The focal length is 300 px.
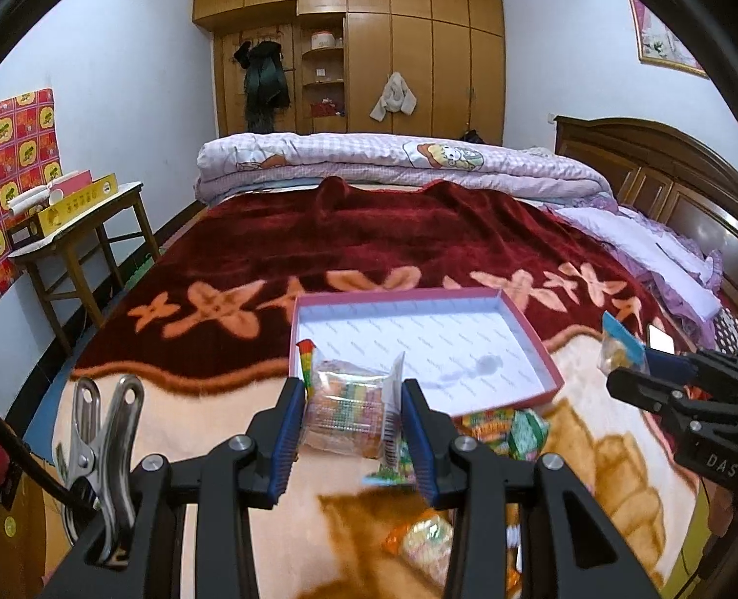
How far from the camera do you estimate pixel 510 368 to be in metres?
0.319

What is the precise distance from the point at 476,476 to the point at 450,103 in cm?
312.1

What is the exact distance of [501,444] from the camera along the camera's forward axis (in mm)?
224

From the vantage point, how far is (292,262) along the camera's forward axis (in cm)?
47.3

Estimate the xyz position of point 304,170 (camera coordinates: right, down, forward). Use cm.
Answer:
(-22.5, -46.7, 98.9)

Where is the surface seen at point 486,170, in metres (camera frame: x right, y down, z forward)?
(0.489, -0.530, 1.082)

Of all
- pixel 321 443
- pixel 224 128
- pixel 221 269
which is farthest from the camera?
pixel 224 128

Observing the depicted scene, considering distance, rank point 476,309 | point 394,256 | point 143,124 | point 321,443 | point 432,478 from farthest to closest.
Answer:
point 143,124, point 394,256, point 476,309, point 321,443, point 432,478

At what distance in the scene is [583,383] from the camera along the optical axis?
299mm

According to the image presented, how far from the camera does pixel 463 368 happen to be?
31.6 centimetres

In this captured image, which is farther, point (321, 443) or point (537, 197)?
point (537, 197)

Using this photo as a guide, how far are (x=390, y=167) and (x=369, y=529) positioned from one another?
1086 millimetres

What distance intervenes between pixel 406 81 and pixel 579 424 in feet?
9.644

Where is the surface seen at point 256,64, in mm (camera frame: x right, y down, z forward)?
(-1105, -2469, 2230)

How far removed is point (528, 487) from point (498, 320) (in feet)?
1.152

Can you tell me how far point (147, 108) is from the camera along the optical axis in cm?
135.1

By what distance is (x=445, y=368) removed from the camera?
31.5 centimetres

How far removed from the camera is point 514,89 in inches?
85.18

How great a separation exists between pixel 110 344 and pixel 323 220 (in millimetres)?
501

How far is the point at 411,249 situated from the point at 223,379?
414mm

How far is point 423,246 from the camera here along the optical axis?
22.95 inches

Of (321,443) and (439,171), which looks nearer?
(321,443)

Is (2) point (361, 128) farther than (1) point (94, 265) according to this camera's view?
Yes
